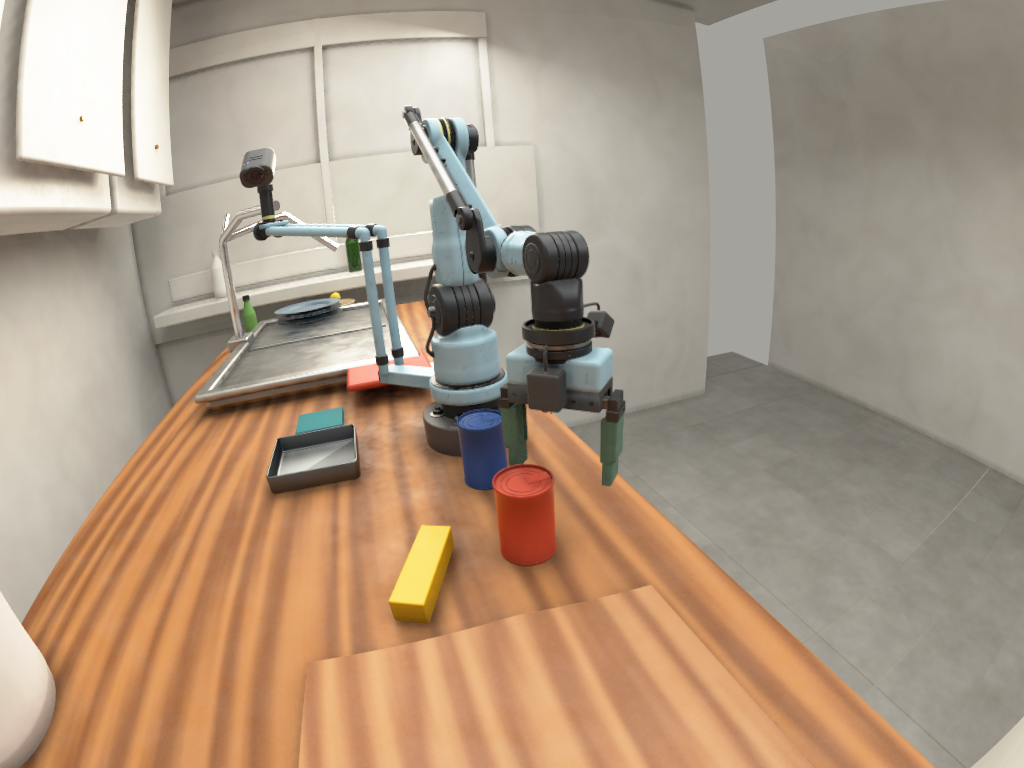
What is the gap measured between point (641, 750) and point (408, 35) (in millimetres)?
2559

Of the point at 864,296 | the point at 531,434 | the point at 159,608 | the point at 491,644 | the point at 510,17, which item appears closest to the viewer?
the point at 491,644

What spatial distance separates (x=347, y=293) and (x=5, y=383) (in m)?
1.574

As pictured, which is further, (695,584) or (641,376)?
(641,376)

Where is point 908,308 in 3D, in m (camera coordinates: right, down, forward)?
(2.480, -0.472, 2.209)

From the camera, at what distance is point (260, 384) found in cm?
93.6

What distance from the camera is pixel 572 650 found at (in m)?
0.344

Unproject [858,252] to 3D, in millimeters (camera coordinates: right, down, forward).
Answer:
(2318, -880, 2494)

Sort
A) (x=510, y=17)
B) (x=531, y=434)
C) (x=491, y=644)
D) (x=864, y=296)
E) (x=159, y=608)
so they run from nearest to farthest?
(x=491, y=644) < (x=159, y=608) < (x=531, y=434) < (x=510, y=17) < (x=864, y=296)

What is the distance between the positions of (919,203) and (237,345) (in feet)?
11.502

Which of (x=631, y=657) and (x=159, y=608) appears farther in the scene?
(x=159, y=608)

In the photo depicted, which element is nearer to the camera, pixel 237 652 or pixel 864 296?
pixel 237 652

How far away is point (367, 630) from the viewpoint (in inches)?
15.31

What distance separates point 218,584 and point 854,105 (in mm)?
3711

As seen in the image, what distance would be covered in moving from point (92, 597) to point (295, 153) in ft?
6.790

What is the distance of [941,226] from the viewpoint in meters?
1.844

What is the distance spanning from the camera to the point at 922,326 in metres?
2.130

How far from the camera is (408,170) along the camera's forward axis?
6.759 ft

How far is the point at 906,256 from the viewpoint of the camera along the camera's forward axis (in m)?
2.140

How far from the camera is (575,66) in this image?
7.046ft

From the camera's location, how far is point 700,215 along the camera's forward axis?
2.684 meters

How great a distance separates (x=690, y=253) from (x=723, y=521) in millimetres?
1684

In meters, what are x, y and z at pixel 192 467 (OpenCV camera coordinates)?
(-0.565, 0.148, 0.698)
